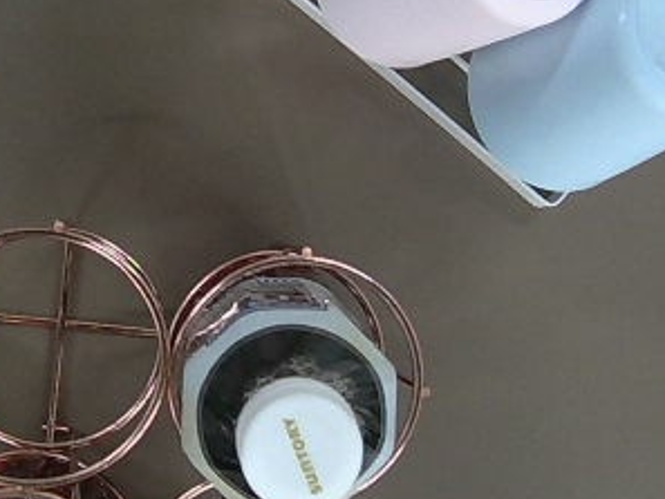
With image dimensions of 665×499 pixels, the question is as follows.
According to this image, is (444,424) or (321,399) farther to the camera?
(444,424)

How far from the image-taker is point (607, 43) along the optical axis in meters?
0.330

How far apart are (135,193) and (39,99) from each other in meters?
0.058

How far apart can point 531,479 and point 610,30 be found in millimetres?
238

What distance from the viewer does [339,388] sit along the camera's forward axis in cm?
28.3

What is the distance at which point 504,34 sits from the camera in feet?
1.125

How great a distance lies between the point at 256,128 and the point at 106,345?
0.117 meters

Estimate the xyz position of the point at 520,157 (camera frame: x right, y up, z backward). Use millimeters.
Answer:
(68, 33, -386)

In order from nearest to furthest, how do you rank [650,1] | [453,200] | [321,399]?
[321,399] < [650,1] < [453,200]

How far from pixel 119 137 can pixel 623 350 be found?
0.828 feet

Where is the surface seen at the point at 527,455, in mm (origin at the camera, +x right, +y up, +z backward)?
(90, -96, -489)

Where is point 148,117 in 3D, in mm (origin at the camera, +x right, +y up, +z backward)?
(-81, 58, -454)

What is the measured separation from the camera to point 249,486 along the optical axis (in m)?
0.277

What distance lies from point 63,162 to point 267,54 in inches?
4.00

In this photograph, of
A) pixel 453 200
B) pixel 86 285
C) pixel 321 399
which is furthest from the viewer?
pixel 453 200

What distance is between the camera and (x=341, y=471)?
265 millimetres

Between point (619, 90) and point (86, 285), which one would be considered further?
point (86, 285)

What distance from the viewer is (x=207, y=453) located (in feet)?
0.941

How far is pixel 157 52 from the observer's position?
0.455 metres

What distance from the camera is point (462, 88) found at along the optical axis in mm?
474

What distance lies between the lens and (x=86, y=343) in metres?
0.450

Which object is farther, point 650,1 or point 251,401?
point 650,1

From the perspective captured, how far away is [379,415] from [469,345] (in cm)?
19.2
